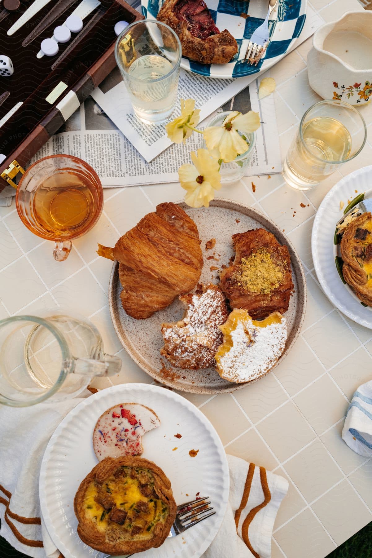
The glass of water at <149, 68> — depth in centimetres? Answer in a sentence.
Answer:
Relative to the camera, the glass of water at <149, 68> sits at a depth of 76.2 cm.
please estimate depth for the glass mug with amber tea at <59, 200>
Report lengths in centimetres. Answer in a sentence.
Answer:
Relative to the camera, the glass mug with amber tea at <59, 200> sits at a depth of 76.1 cm.
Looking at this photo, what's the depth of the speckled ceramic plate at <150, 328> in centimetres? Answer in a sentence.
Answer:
From the viewpoint of this photo, the speckled ceramic plate at <150, 328> is 75.1 cm away.
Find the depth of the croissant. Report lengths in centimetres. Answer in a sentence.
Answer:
The z-distance from the camera to the croissant is 70.4 cm.
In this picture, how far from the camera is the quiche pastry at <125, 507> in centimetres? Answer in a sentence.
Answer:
Measured from the camera, the quiche pastry at <125, 507> is 67.0 cm away.
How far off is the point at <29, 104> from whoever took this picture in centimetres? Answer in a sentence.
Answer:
Relative to the camera, the point at <29, 104> sits at a depth of 74.5 cm.
